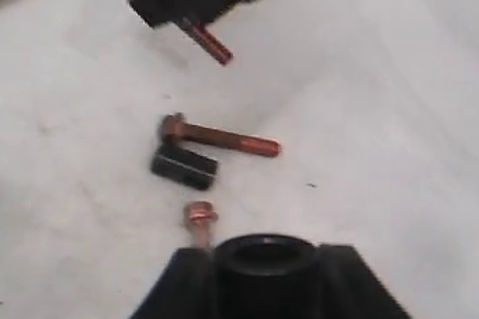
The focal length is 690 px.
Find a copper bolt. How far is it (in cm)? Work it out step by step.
Pixel: (176, 128)
Edges: (160, 125), (280, 144)
Size in pixels = √((280 − 160)² + (144 − 125)²) = 121 px
Actual size ≈ 7.3 cm
Distance from the camera = focal length × actual size / size in pixels = 690 × 7.3 / 121 = 41.6 cm
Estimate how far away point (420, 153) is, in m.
0.465
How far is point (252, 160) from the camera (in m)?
0.408
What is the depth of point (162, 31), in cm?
43.1
